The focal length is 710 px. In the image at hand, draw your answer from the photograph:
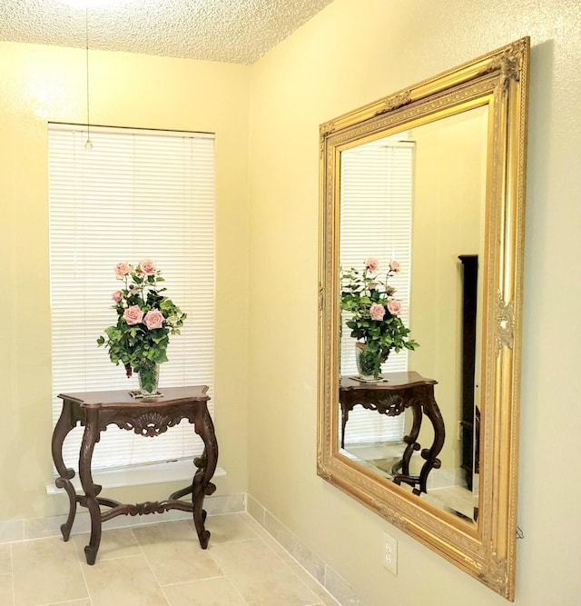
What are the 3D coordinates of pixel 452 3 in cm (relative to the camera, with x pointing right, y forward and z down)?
(52, 226, -95)

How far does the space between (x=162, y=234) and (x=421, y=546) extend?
2228 millimetres

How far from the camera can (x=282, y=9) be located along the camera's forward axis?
3.10 metres

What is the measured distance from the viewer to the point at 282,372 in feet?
11.7

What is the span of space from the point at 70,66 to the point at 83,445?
192 centimetres

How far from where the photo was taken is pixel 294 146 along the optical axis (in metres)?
3.40

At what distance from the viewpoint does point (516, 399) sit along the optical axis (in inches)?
77.3

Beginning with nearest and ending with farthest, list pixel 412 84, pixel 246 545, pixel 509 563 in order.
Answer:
1. pixel 509 563
2. pixel 412 84
3. pixel 246 545

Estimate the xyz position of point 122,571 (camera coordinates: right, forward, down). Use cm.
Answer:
(-77, 324, 122)

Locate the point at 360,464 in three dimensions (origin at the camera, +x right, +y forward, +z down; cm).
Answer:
(28, 280, 64)

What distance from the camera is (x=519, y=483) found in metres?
1.98

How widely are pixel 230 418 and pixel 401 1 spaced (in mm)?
2422

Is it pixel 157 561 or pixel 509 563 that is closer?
pixel 509 563

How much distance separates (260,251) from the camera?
12.6ft

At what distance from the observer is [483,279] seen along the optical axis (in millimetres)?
2094

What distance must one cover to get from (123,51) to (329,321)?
6.14ft

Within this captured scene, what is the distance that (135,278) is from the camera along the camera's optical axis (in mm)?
3459

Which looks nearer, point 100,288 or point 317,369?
point 317,369

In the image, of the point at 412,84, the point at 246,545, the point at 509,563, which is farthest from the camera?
the point at 246,545

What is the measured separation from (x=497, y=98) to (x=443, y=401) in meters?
0.95

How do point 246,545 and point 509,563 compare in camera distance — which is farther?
point 246,545

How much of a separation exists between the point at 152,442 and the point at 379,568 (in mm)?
1684

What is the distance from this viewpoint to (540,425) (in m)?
1.91
